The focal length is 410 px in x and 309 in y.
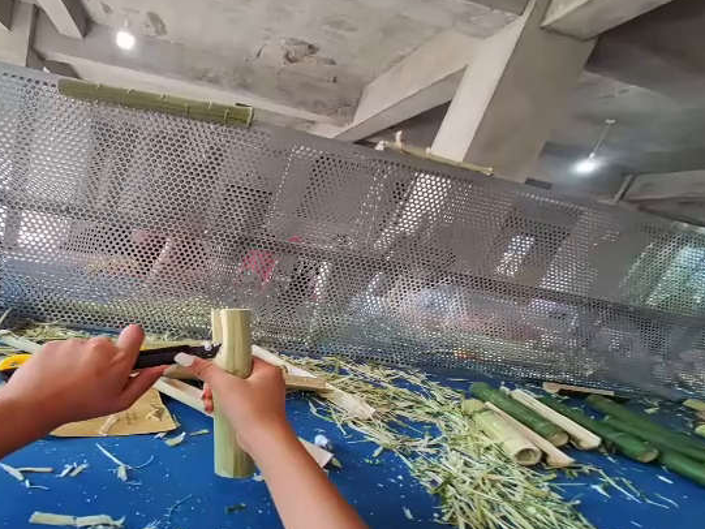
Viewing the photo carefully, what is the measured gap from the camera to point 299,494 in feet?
0.840

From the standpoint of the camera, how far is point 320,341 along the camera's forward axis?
3.049 ft

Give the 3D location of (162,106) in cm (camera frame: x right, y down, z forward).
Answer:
(-28.3, -31.4, 61.2)

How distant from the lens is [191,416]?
1.404 ft

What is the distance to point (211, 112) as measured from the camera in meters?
0.646

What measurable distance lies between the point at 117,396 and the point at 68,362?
0.050m

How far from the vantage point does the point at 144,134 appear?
2.056 ft

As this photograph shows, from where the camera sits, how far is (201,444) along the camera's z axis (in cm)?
37.5

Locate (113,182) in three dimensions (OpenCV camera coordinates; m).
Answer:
(-0.385, -0.183, 0.628)

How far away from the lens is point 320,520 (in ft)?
0.798

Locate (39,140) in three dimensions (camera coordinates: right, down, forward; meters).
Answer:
(-0.471, -0.259, 0.568)

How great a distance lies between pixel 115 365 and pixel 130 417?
0.175m

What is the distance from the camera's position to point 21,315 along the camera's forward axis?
58.4 centimetres

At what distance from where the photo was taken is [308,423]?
0.502 m
